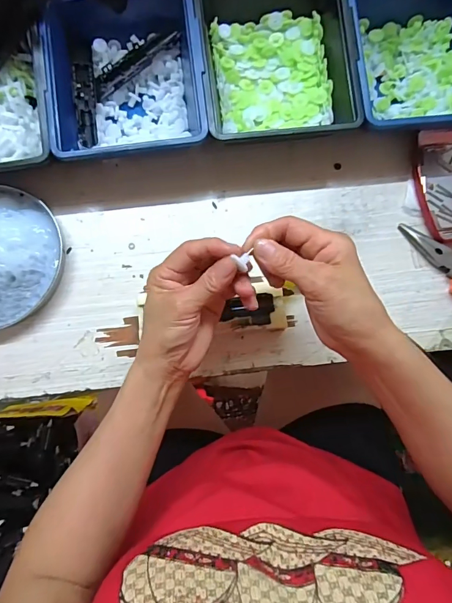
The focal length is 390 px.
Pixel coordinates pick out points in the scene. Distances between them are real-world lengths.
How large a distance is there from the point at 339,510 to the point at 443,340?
0.633ft

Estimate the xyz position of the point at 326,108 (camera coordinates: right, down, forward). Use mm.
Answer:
(102, -196, 390)

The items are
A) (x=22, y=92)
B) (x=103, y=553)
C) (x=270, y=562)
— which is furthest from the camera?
(x=22, y=92)

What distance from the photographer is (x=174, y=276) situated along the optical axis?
296 mm

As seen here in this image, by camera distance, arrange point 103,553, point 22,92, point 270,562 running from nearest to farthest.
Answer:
point 270,562 < point 103,553 < point 22,92

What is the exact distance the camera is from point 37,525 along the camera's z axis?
30.7 centimetres

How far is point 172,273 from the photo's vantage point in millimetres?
295

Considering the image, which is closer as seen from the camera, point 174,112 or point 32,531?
point 32,531

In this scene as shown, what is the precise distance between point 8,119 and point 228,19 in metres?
0.246

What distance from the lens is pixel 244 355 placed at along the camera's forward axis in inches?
15.27

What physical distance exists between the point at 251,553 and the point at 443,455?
0.153 metres

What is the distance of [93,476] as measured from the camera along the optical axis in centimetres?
30.4

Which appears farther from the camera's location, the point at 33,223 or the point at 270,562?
the point at 33,223

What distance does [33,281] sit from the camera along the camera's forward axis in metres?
0.381

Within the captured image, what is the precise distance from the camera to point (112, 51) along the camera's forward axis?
1.296 feet

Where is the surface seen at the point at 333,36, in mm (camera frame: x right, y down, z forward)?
(107, -265, 381)

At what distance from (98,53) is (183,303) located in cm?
30.2

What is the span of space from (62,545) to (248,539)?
139mm

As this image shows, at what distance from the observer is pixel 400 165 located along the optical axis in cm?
42.0

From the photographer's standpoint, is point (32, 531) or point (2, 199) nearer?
point (32, 531)

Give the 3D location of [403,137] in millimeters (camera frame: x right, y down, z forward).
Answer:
(186, -173, 410)

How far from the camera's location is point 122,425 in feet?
1.007

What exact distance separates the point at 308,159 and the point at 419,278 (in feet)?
0.553
